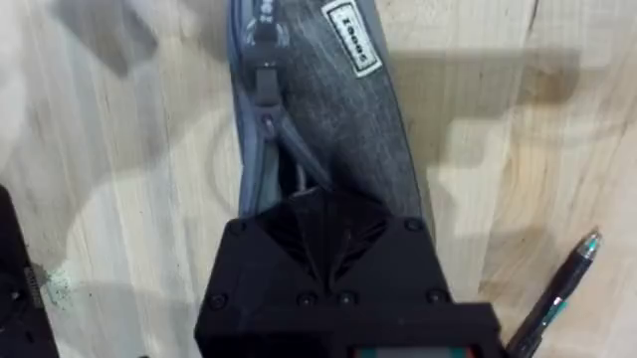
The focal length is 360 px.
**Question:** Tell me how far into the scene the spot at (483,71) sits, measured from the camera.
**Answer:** about 0.215 m

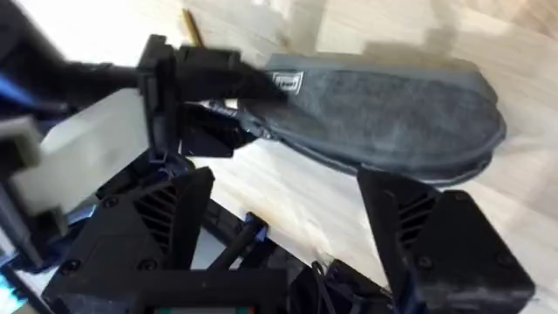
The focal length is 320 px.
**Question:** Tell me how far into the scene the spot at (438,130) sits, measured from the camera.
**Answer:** about 0.235 m

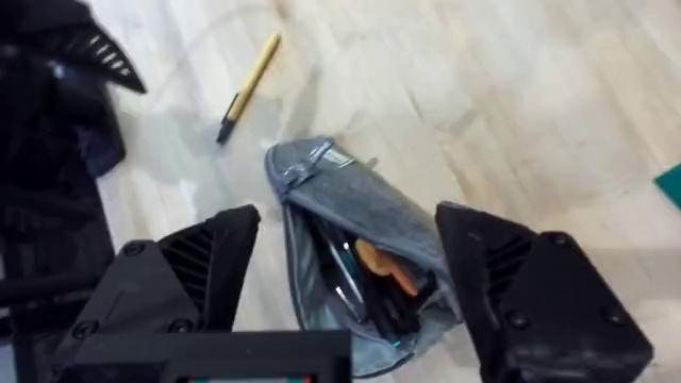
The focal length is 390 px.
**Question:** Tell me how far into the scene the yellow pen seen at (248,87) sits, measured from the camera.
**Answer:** about 0.457 m

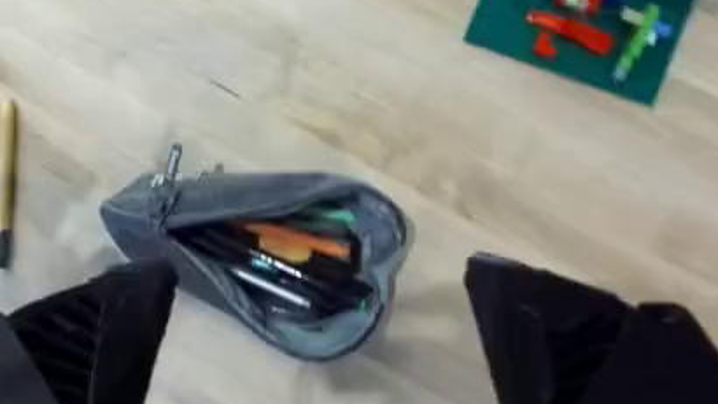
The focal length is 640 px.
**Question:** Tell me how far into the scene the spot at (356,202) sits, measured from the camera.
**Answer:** about 0.461 m

